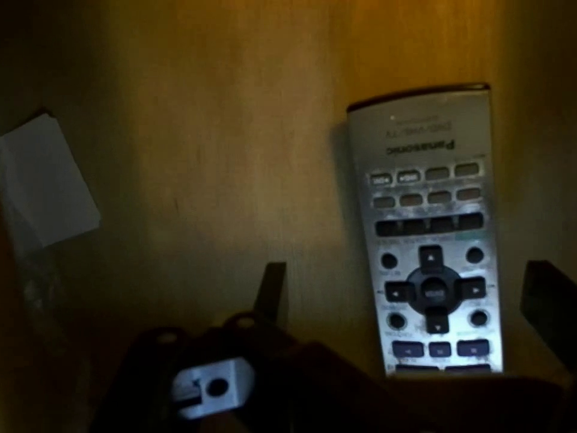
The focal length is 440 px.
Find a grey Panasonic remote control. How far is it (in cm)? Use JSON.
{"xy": [419, 131], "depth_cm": 15.9}
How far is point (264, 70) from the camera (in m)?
0.188
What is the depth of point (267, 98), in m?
0.191
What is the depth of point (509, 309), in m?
0.193
